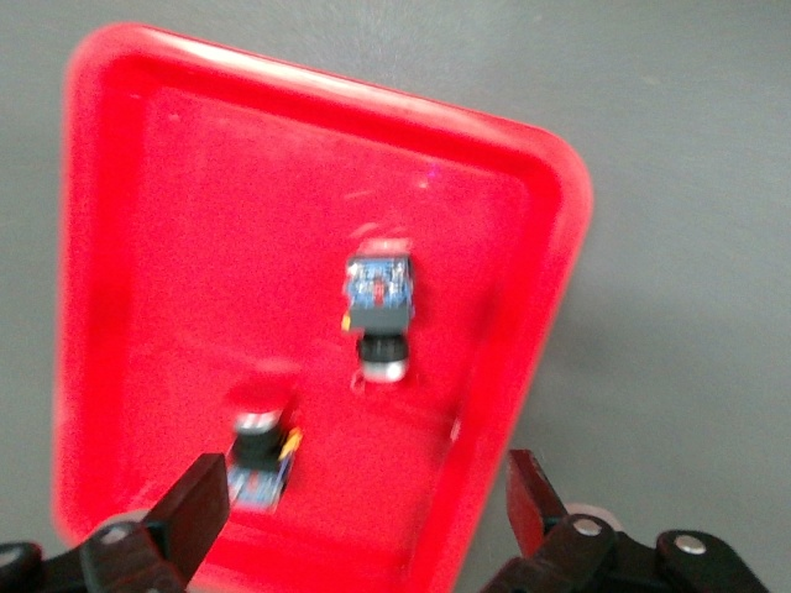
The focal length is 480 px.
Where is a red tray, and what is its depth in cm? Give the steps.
Location: (519, 235)
Edges: (60, 275), (524, 396)
Apparent span = √((524 − 60)² + (396 − 275)²) = 480 px
Physical span ≈ 26.6 cm
Depth = focal length × physical span ÷ apparent span = 480 × 26.6 ÷ 480 = 26.6 cm
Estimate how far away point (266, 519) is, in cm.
32.7
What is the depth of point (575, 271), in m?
0.263
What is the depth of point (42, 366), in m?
0.307
